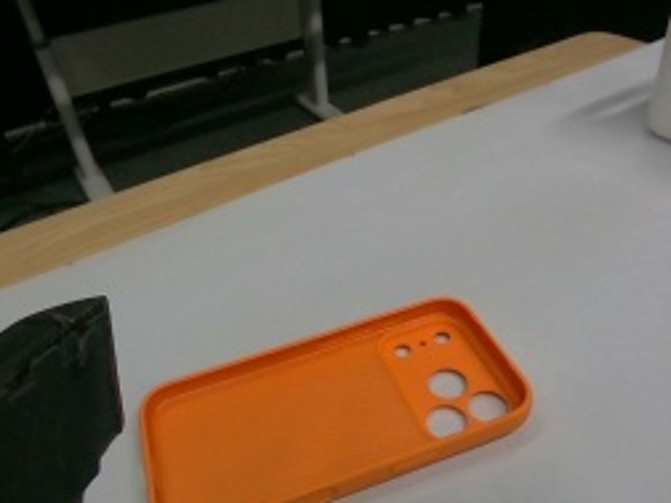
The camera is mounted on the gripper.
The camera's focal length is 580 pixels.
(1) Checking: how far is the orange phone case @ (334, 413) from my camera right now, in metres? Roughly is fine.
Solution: About 0.24 m from the camera.
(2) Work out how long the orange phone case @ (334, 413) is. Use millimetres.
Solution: Estimated 155 mm.
